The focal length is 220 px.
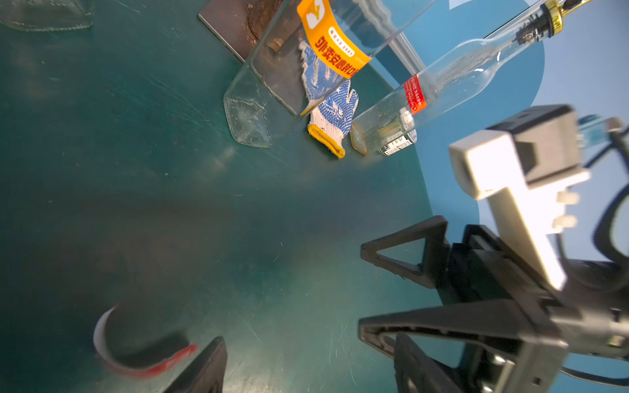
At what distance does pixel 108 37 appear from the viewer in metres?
0.16

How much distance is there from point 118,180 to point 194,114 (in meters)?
0.08

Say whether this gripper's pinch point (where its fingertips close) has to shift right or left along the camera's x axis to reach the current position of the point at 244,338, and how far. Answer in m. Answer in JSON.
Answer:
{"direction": "left", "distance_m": 0.054}

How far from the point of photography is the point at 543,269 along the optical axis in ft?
0.36

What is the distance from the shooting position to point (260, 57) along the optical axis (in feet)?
0.55

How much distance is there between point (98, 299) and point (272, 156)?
18.0 centimetres

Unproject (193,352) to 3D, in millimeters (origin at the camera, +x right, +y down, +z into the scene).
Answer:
(-82, 91, 154)

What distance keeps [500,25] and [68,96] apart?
2.731ft

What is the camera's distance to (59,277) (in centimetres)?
12.0

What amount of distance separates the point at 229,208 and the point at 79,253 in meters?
0.10

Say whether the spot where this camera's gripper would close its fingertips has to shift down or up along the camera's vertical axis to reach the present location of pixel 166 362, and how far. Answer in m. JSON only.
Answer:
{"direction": "down", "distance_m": 0.040}

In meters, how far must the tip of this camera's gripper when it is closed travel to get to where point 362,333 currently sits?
0.05

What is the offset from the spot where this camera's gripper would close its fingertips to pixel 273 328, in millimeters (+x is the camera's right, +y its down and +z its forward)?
(-33, 47, 105)

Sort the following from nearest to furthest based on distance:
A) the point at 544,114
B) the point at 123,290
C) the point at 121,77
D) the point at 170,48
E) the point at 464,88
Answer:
the point at 544,114, the point at 123,290, the point at 121,77, the point at 170,48, the point at 464,88

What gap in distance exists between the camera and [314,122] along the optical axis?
0.998 ft

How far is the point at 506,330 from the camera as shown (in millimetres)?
102

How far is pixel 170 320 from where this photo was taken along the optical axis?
150 mm

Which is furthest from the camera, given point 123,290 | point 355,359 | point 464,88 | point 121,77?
point 464,88

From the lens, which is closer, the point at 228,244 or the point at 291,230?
the point at 228,244

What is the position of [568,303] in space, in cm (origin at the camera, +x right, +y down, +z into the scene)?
(12.8, 4.1, 10.8)

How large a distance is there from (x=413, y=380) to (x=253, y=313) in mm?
146

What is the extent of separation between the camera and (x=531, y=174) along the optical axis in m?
0.10

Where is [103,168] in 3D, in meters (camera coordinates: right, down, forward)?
(-0.135, -0.028, 0.144)

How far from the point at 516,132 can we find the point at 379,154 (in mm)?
365

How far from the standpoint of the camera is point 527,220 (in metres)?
0.10

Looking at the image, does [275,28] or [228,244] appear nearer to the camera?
[275,28]

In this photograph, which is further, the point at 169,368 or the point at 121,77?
the point at 121,77
